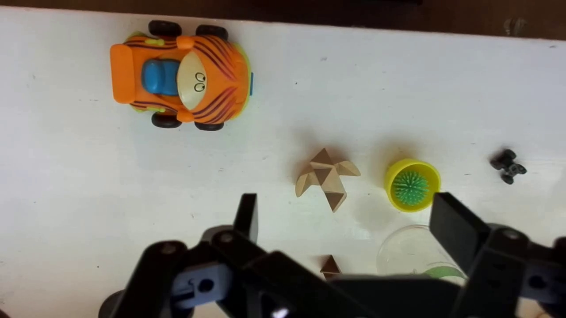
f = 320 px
Does the yellow cup measure wider than 30 mm across? Return a boolean.
true
Judging from the image, how far is the orange toy car near x=216, y=75 from the yellow cup near x=391, y=185? A rough figure will do.
212 mm
For this photo, is the yellow cup or the orange toy car closer to the camera?
the orange toy car
